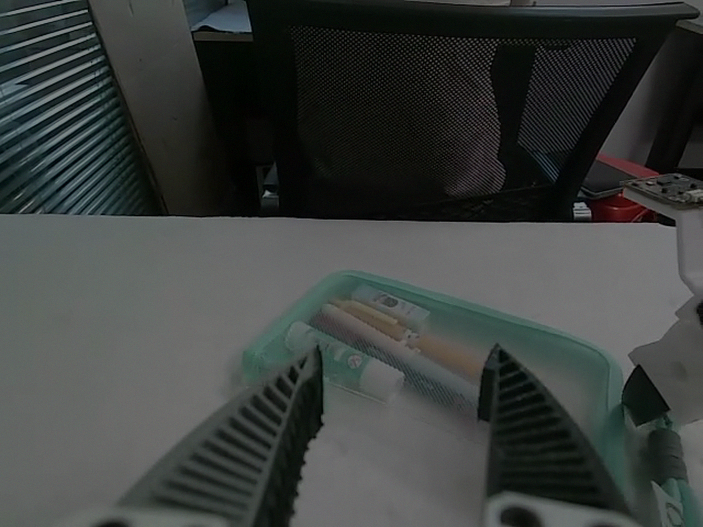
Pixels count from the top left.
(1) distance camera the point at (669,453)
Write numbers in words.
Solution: twenty-six centimetres
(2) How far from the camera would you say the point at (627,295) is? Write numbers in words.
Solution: thirty-nine centimetres
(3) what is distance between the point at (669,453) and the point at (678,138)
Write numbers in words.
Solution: two hundred eleven centimetres
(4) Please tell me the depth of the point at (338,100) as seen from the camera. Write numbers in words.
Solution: sixty-four centimetres
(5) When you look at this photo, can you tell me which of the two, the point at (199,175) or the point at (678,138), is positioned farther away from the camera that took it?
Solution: the point at (678,138)
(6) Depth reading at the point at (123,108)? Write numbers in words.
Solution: one hundred two centimetres
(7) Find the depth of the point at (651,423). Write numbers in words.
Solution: twenty-eight centimetres
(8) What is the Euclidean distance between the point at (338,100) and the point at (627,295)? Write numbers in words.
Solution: forty-one centimetres
